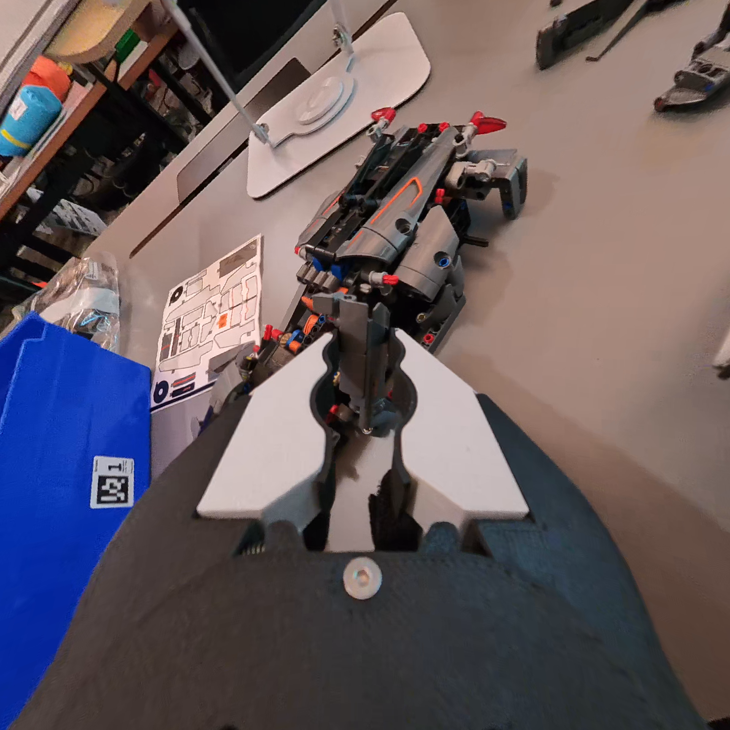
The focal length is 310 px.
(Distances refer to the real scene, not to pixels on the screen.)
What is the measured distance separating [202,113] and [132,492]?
81.40 inches

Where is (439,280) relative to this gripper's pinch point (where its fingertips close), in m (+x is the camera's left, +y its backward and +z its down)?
(-0.039, -0.007, -0.029)

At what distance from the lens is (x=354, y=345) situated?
137mm

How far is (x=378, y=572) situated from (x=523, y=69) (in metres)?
0.337

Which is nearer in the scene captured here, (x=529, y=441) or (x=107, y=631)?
(x=107, y=631)

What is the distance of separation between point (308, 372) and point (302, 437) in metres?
0.029

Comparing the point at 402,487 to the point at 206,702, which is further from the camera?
the point at 402,487

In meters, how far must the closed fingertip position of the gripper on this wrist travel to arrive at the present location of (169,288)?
0.345

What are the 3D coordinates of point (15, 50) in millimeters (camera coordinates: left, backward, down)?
(230, -202, -207)

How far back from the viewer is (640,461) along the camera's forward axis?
12.8cm

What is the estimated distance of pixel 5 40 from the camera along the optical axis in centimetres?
19.9

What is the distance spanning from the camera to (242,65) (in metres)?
0.963

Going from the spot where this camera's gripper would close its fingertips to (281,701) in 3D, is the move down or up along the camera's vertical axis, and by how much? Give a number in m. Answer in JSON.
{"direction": "down", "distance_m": 0.057}

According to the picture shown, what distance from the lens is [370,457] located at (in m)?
0.185

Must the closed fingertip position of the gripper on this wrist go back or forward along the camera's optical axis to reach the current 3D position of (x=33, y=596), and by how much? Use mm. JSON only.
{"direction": "forward", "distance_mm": 21}

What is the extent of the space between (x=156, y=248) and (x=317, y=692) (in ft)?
1.781

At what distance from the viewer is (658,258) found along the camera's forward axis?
150mm

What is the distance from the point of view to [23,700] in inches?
5.98

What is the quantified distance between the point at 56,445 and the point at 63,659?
9.81 inches

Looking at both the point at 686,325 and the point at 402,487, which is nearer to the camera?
the point at 402,487

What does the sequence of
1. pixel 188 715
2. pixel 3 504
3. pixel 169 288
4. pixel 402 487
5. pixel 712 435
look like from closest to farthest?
pixel 188 715, pixel 402 487, pixel 712 435, pixel 3 504, pixel 169 288

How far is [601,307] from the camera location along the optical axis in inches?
6.08

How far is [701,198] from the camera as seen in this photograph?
0.150 metres

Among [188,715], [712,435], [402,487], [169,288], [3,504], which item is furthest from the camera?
[169,288]

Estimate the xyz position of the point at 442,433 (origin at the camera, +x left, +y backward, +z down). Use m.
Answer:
(-0.020, -0.080, 0.018)

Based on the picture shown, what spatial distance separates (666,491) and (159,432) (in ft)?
1.165

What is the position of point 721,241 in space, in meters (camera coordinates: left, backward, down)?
(-0.163, -0.141, -0.057)
